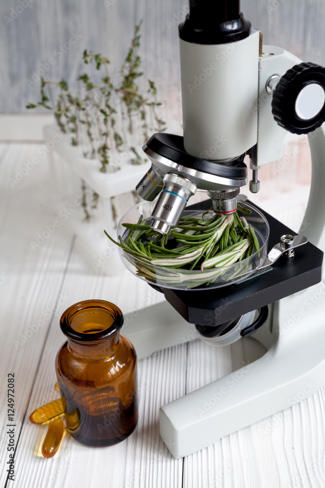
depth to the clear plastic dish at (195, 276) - 45.7 centimeters
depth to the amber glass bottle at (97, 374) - 48.4 centimeters
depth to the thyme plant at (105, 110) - 67.1 centimeters
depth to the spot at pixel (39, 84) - 87.5 centimeters
